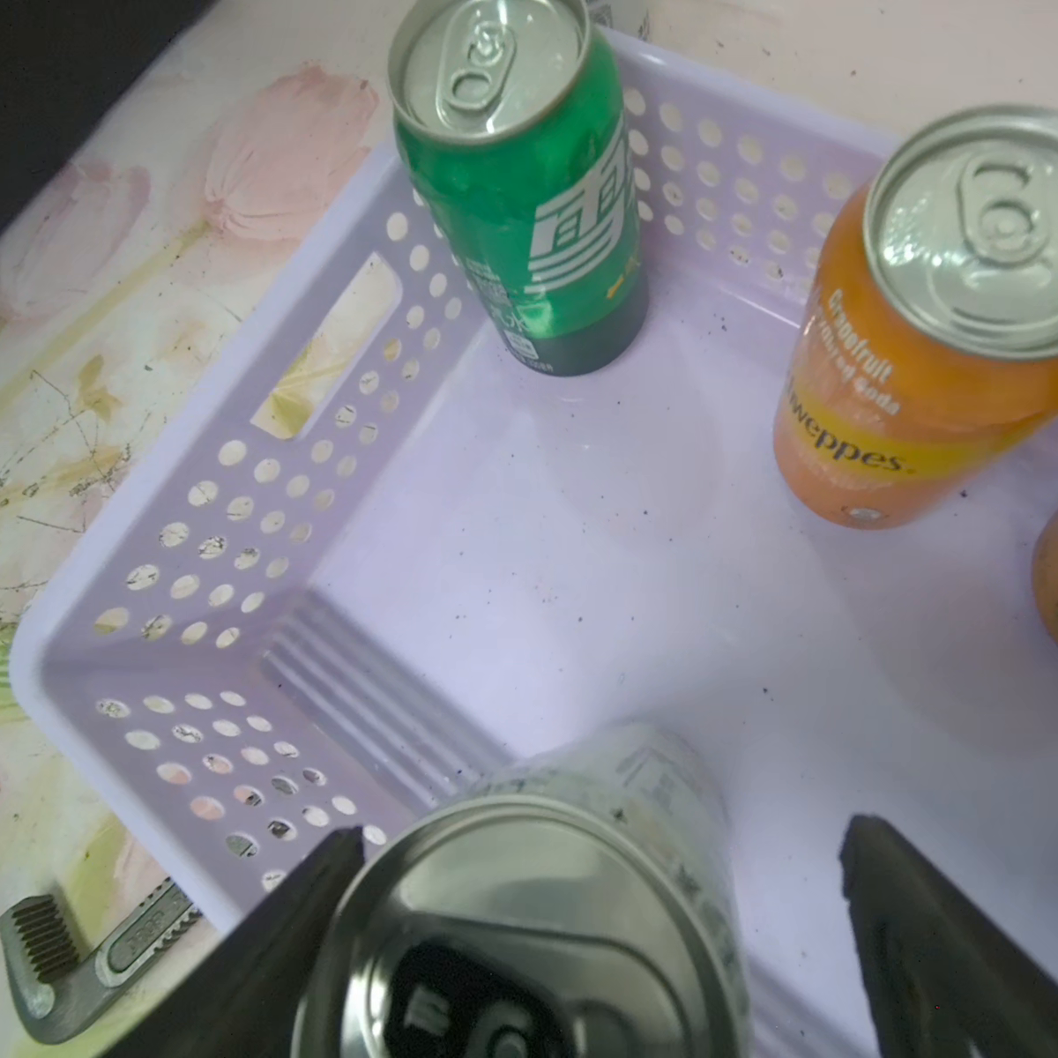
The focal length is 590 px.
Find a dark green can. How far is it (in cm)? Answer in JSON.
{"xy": [501, 71], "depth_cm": 15.1}
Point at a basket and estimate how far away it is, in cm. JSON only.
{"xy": [348, 611], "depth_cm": 24.4}
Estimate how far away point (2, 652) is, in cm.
26.9
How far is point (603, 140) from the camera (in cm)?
15.9
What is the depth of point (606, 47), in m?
0.156
